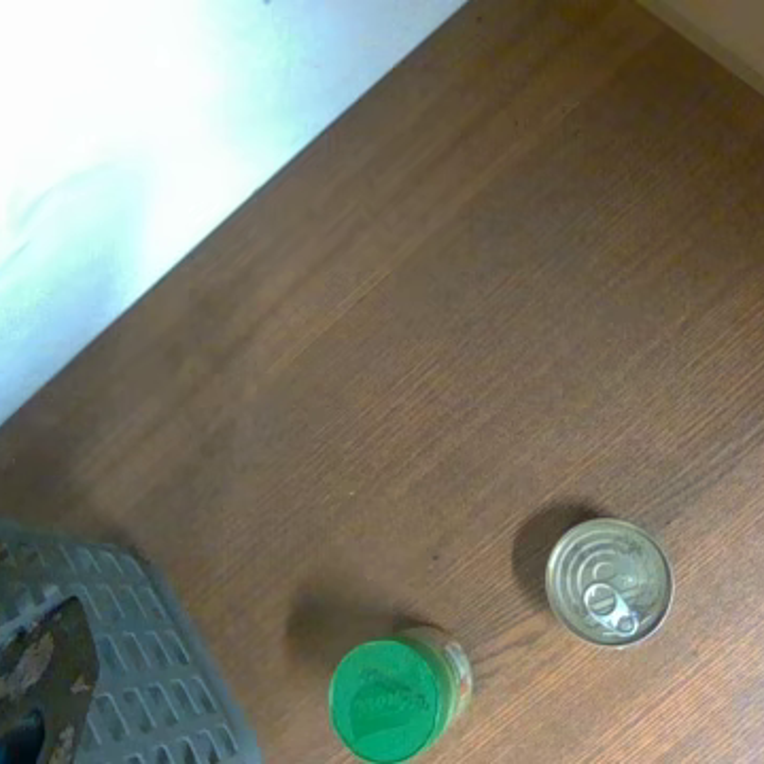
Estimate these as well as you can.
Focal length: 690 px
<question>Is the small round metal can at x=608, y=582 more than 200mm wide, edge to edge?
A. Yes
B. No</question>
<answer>B</answer>
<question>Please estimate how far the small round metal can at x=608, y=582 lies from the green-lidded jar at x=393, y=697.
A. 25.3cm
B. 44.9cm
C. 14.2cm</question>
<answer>C</answer>
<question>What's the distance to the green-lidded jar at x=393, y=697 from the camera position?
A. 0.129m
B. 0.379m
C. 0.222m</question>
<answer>B</answer>
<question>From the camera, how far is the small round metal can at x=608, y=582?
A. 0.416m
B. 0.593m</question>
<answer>A</answer>
